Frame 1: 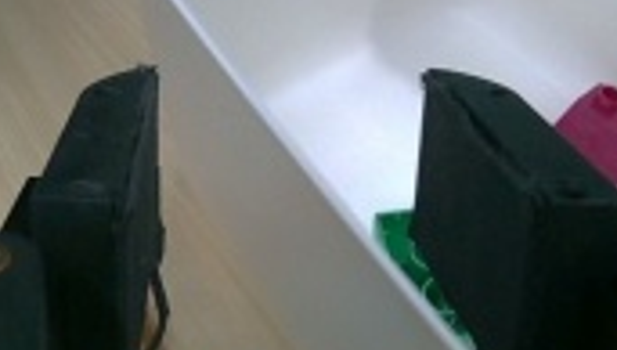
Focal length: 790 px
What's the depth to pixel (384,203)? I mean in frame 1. That's 31.8 cm.
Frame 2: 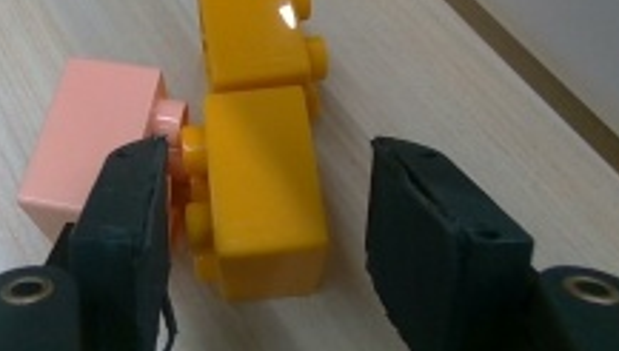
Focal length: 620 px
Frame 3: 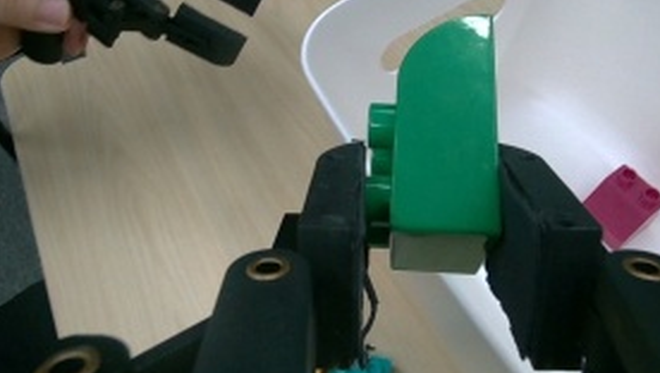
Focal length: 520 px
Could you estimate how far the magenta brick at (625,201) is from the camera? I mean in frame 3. Somewhere near 27.8 cm.
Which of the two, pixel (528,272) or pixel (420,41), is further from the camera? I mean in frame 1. The more distant is pixel (420,41).
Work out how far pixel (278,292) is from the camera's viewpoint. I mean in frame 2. I'd estimate 12.1 cm.
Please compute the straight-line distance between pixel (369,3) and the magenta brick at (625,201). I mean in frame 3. Close to 18.0 cm.
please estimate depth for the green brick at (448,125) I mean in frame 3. I'd say 9.3 cm.
